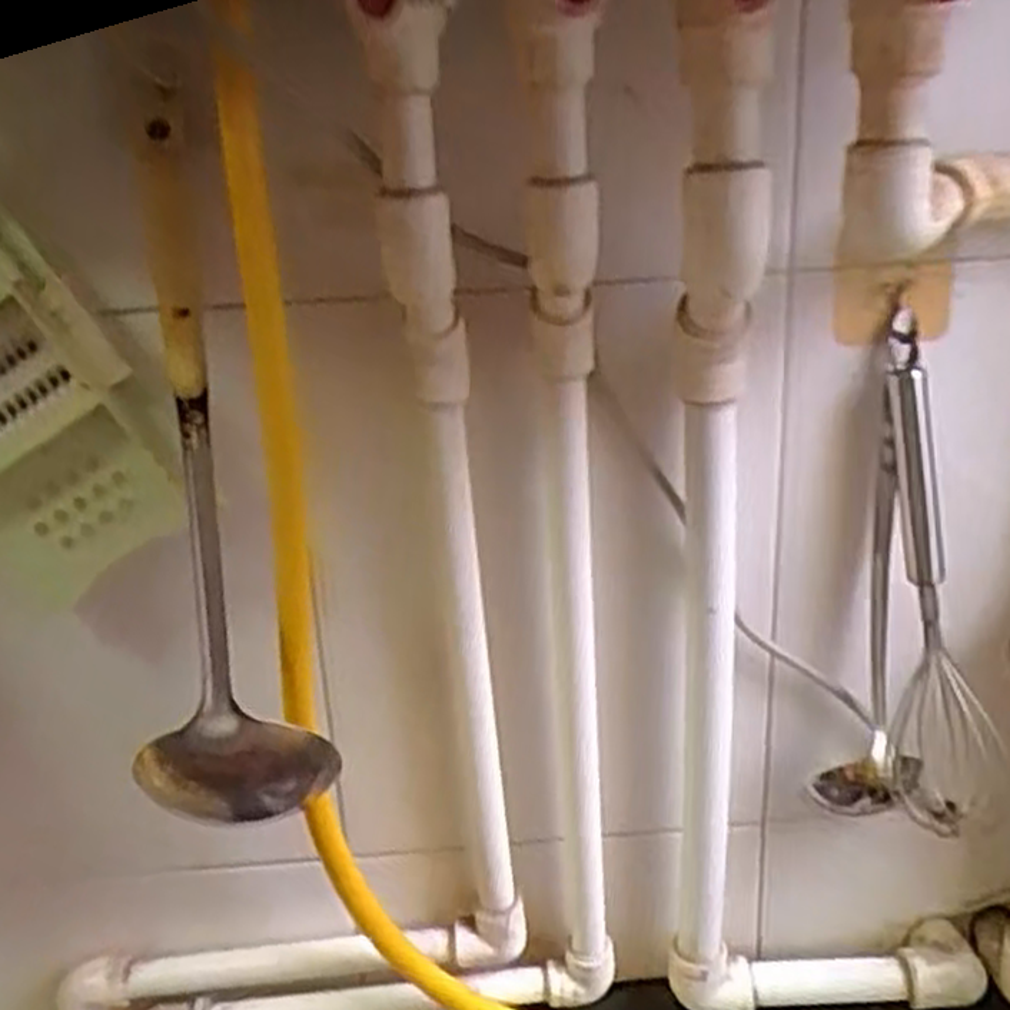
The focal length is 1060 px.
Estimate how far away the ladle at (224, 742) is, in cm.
46.6
